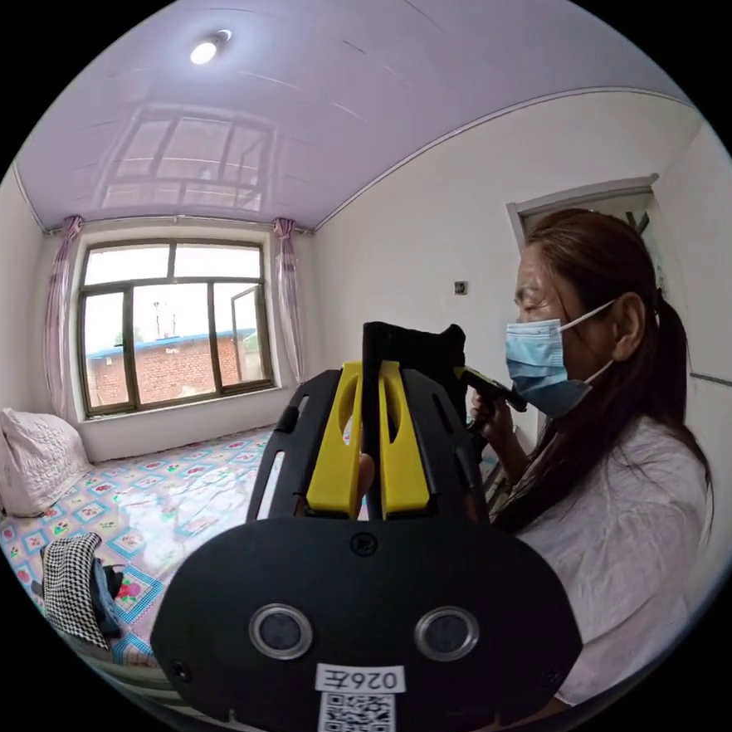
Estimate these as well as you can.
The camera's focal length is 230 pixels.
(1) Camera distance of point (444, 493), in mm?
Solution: about 63 mm
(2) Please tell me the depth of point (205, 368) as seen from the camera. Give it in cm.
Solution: about 236.2 cm
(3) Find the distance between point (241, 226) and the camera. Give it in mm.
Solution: about 2242 mm
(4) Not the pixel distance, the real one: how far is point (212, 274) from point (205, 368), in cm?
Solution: about 110.8 cm
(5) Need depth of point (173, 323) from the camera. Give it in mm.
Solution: about 2130 mm
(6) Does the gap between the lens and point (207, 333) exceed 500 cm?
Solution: no
